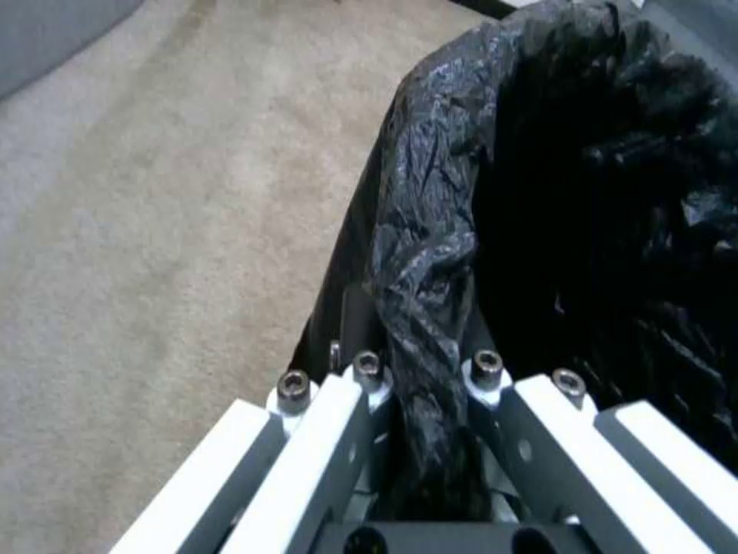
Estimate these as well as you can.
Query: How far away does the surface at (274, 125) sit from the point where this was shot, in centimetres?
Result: about 66.8 centimetres
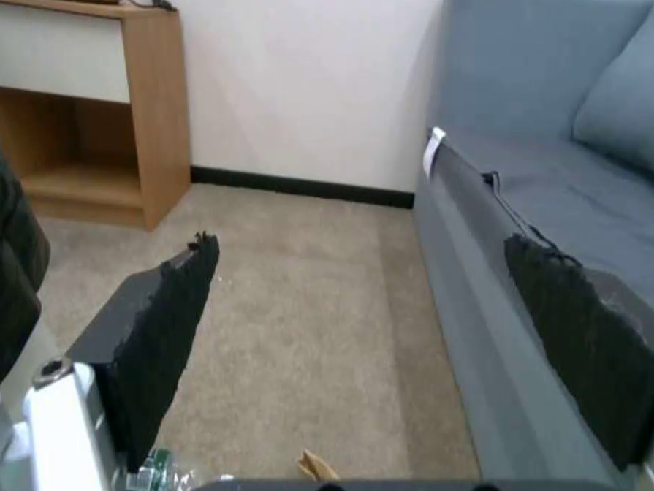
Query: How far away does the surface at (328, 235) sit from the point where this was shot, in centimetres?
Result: about 111.8 centimetres
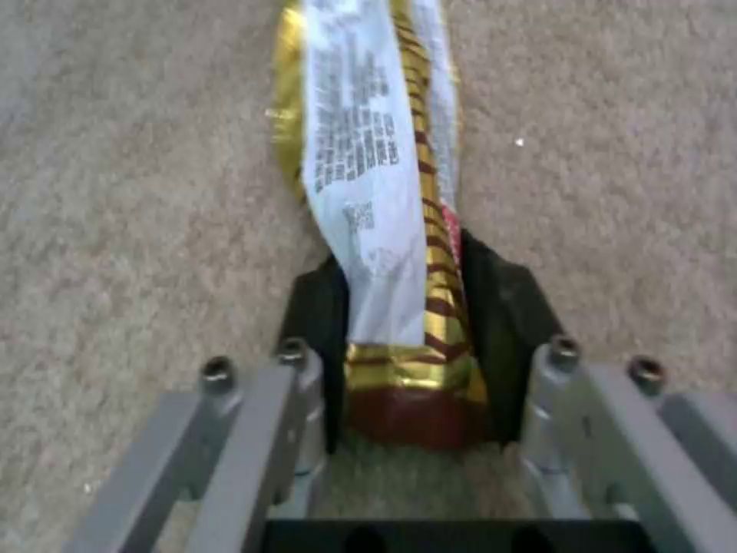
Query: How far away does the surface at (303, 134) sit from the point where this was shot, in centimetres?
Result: about 12.5 centimetres
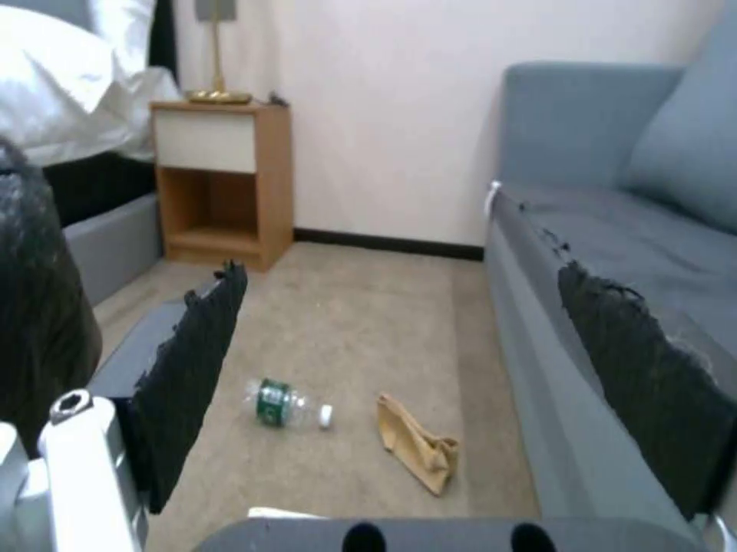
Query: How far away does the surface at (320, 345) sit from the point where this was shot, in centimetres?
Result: about 100.1 centimetres
